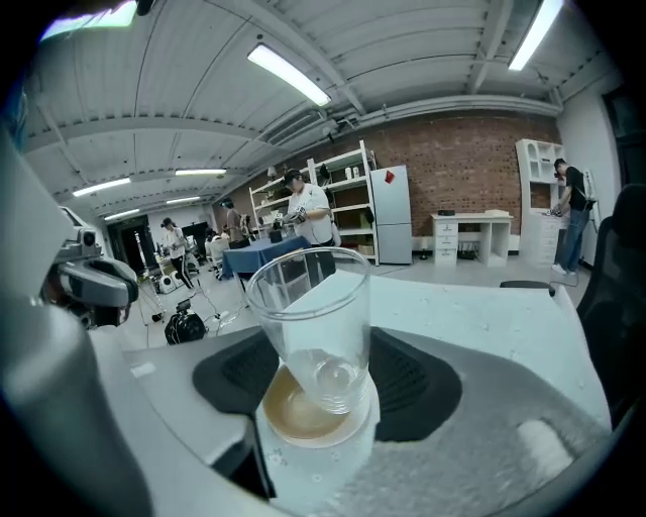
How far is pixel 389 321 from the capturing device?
30.6 centimetres

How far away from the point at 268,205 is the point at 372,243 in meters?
2.448

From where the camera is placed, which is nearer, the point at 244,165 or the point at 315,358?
the point at 315,358

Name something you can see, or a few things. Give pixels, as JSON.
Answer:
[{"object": "glass", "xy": [310, 324]}]

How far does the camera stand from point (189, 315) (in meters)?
1.045

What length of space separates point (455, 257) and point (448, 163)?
1.553m

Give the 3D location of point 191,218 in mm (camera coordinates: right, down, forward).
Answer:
(-5443, -1392, 5066)

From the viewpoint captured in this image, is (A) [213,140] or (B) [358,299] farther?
(A) [213,140]

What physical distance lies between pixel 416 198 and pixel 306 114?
2.332 meters

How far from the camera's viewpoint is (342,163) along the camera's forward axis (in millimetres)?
2466

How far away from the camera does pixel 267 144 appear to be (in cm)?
271.2

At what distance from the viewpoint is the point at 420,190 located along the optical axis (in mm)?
2249

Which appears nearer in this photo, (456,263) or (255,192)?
(456,263)

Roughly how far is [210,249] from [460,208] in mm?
4820

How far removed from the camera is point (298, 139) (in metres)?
2.689

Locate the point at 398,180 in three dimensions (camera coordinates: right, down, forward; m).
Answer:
(1.064, -1.019, 1.909)

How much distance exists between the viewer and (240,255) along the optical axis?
141.3 centimetres

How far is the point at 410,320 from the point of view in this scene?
29.1 centimetres
